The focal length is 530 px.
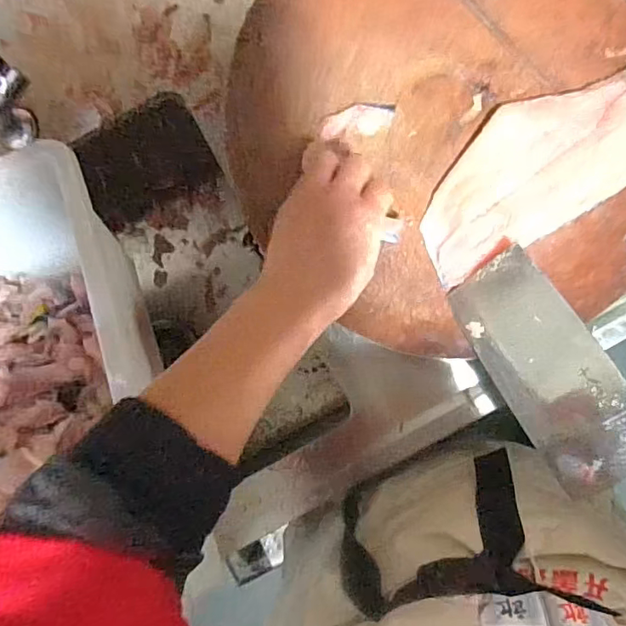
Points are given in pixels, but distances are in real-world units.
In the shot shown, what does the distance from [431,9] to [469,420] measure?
39.1cm

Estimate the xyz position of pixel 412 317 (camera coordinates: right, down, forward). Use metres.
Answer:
(0.092, 0.005, 0.463)

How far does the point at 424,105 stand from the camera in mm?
471

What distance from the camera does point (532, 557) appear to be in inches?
13.78

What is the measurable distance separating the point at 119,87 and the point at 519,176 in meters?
0.43

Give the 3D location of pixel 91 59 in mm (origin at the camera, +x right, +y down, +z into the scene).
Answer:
(-224, -264, 622)

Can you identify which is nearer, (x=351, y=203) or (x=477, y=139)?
(x=351, y=203)

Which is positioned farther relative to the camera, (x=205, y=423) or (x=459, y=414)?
(x=459, y=414)

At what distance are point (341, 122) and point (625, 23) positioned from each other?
0.27 m

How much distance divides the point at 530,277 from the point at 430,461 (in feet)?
0.86

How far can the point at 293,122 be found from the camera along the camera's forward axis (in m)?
0.49

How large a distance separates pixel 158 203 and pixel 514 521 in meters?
0.68

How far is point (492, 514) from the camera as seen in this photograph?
390mm

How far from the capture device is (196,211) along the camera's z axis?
2.798ft

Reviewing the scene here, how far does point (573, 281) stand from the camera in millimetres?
436

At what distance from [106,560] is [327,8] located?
18.02 inches

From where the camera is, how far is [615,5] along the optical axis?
1.439ft

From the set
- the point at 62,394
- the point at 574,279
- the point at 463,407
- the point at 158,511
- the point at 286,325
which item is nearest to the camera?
the point at 158,511

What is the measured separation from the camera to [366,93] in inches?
18.92

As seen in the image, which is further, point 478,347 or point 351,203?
point 478,347

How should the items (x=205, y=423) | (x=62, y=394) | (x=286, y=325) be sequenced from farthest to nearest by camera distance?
(x=62, y=394) → (x=286, y=325) → (x=205, y=423)

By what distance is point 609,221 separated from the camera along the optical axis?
1.431 feet

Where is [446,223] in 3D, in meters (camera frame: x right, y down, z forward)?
(0.120, -0.078, 0.453)
